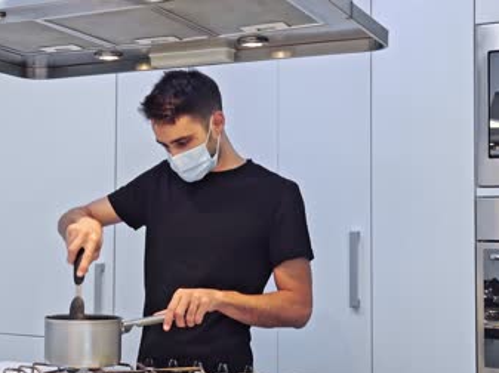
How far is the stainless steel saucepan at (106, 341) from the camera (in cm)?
133.9
